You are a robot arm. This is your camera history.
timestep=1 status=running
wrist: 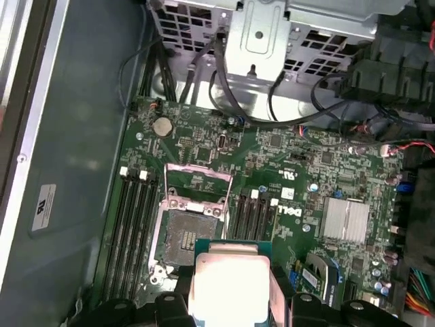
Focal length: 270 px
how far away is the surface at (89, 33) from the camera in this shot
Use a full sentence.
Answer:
The surface at (89, 33) appears at a camera distance of 179 millimetres.
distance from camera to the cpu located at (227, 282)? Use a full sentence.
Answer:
Relative to the camera, the cpu located at (227, 282) sits at a depth of 150 millimetres.
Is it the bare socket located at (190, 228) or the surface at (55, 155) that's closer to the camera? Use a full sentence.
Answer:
Between the bare socket located at (190, 228) and the surface at (55, 155), the one closer to the camera is the surface at (55, 155).
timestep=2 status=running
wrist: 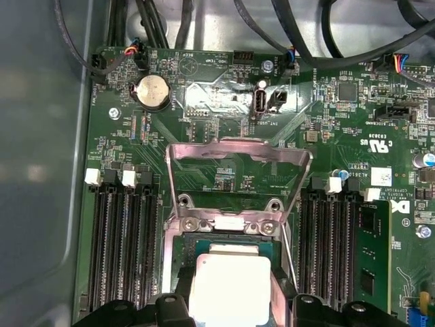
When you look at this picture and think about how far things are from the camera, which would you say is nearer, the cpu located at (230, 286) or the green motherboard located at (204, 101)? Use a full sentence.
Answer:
Of the cpu located at (230, 286) and the green motherboard located at (204, 101), the shallower in depth is the cpu.
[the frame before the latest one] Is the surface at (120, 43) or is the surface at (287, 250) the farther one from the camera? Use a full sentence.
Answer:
When the surface at (120, 43) and the surface at (287, 250) are compared by camera distance, the farther is the surface at (287, 250).
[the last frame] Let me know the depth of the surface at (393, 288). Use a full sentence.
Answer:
The camera sees the surface at (393, 288) at a depth of 163 millimetres.
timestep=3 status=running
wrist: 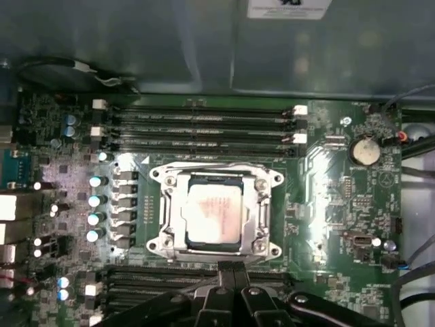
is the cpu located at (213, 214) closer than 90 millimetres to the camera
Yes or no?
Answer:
no
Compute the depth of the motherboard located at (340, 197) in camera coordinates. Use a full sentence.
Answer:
The estimated depth of the motherboard located at (340, 197) from the camera is 207 millimetres.
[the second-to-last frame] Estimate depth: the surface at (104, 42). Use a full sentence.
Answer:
Relative to the camera, the surface at (104, 42) sits at a depth of 182 millimetres.
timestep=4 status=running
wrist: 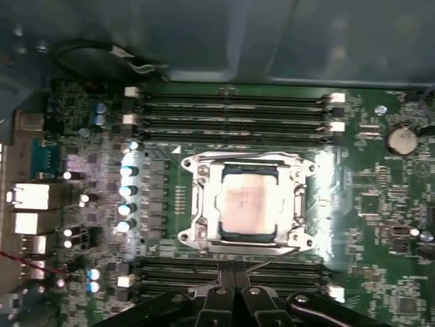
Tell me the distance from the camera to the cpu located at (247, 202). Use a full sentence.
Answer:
The distance between the lens and the cpu located at (247, 202) is 196 millimetres.
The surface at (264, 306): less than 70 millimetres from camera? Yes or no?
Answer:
no
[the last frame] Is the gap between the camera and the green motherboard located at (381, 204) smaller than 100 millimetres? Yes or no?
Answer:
no
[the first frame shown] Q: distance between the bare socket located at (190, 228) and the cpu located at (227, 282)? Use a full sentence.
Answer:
The bare socket located at (190, 228) and the cpu located at (227, 282) sit about 138 millimetres from each other.
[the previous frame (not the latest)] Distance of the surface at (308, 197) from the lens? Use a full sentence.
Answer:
Looking through the camera, the surface at (308, 197) is about 207 millimetres away.
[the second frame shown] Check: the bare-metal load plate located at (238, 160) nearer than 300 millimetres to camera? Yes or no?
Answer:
yes
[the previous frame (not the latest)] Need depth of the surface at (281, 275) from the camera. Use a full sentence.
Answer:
The range from the camera to the surface at (281, 275) is 202 millimetres.
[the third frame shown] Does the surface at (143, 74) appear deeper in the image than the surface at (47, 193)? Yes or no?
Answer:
no
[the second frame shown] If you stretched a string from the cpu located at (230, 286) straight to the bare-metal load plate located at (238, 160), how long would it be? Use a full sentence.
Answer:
In the real scene, the cpu located at (230, 286) and the bare-metal load plate located at (238, 160) are separated by 72 millimetres, point to point.
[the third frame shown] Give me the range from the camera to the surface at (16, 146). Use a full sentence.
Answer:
Measured from the camera, the surface at (16, 146) is 213 millimetres away.
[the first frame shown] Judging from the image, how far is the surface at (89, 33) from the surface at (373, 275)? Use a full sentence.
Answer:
distance from the surface at (89, 33) to the surface at (373, 275) is roughly 343 millimetres
